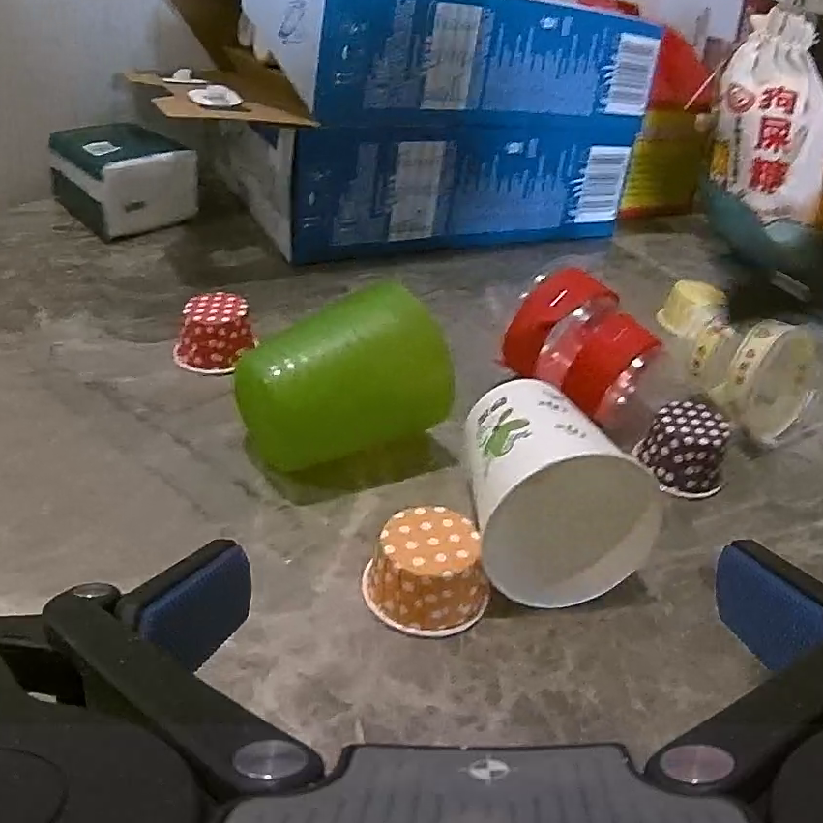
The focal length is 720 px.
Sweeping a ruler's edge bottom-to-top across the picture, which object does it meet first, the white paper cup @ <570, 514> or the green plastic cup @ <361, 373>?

the white paper cup

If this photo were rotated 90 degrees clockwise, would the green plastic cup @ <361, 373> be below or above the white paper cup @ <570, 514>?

above

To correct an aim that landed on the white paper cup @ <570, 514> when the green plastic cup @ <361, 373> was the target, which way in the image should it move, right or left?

left

